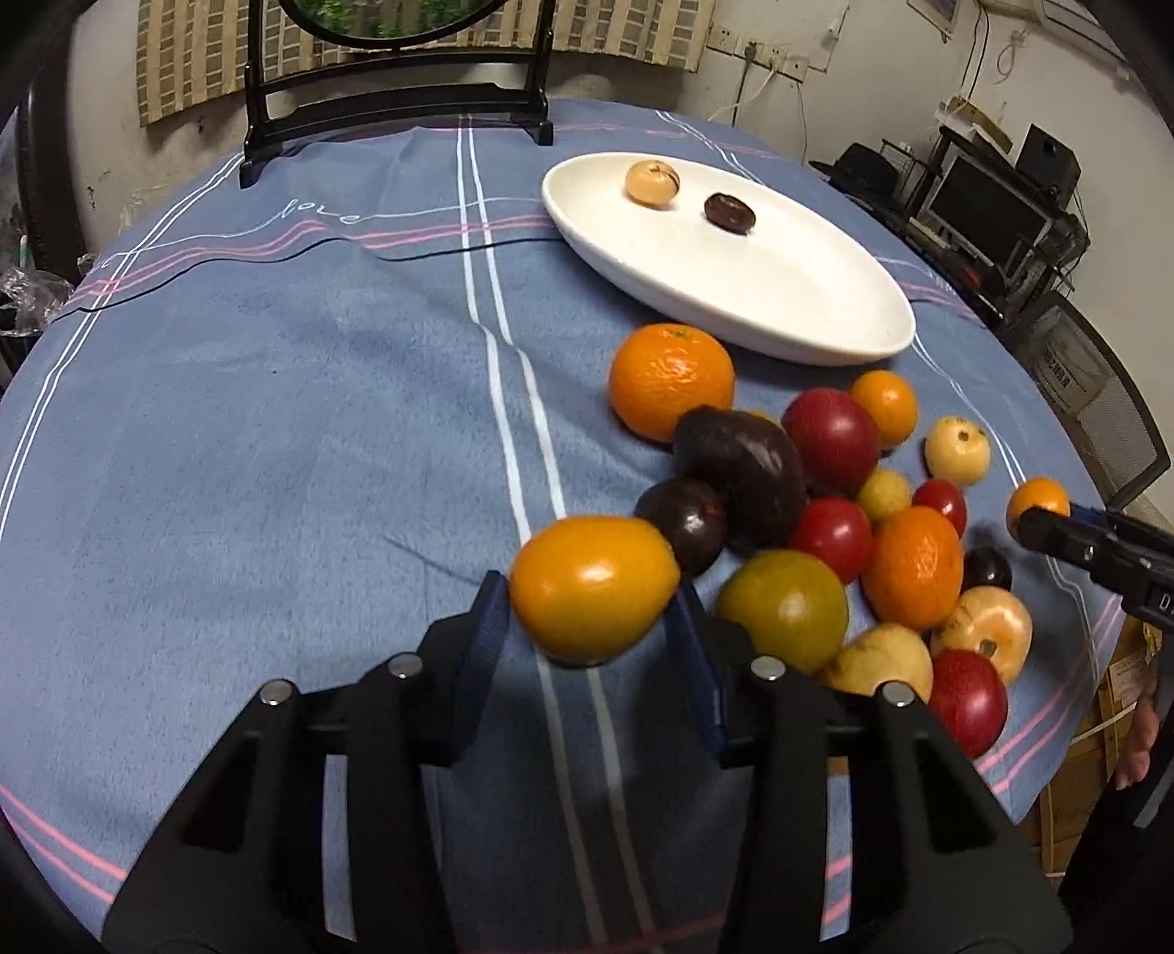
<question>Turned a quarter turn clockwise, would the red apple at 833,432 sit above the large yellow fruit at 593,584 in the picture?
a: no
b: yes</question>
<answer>a</answer>
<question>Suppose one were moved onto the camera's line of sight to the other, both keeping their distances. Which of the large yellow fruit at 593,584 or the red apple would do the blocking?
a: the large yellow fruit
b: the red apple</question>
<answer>a</answer>
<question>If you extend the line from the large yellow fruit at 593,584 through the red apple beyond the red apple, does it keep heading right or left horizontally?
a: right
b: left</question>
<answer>a</answer>
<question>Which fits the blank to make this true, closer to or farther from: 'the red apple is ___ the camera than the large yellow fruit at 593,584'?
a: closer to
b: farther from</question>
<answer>b</answer>
